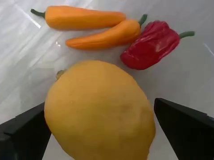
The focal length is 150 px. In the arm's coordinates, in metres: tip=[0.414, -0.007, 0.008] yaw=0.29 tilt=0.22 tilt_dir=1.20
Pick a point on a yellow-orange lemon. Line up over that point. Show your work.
Yellow-orange lemon: at (98, 110)
Where the gripper would land: (104, 106)
Gap right in the image: about -0.012 m
Gap up in the image: about 0.013 m (measured in the arm's xy plane; from this camera angle, the point appears below the landing spot)
Image right, in the arm's axes = (cos(yaw), sin(yaw)) = (cos(0.29), sin(0.29)) = (0.958, 0.286)
Image up, in the arm's axes = (-sin(yaw), cos(yaw)) = (-0.286, 0.958)
Move = gap right * image right + gap up * image up = -0.012 * (0.958, 0.286) + 0.013 * (-0.286, 0.958) = (-0.015, 0.009) m
New position = tip + move = (0.414, -0.007) + (-0.015, 0.009) = (0.399, 0.002) m
Length of the move = sqrt((-0.015)^2 + 0.009^2) = 0.017 m
Lined up before moving (within 0.02 m)? 0.017 < 0.02, so yes
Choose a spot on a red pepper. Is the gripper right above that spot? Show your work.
Red pepper: at (150, 44)
Where the gripper would land: (104, 106)
Gap right in the image: about 0.026 m
Gap up in the image: about 0.045 m
Image right, in the arm's axes = (cos(yaw), sin(yaw)) = (cos(0.29), sin(0.29)) = (0.958, 0.286)
Image up, in the arm's axes = (-sin(yaw), cos(yaw)) = (-0.286, 0.958)
Move = gap right * image right + gap up * image up = 0.026 * (0.958, 0.286) + 0.045 * (-0.286, 0.958) = (0.012, 0.051) m
New position = tip + move = (0.414, -0.007) + (0.012, 0.051) = (0.426, 0.044) m
Length of the move = sqrt(0.012^2 + 0.051^2) = 0.052 m
Lined up (within 0.02 m)? 0.052 >= 0.02, so no
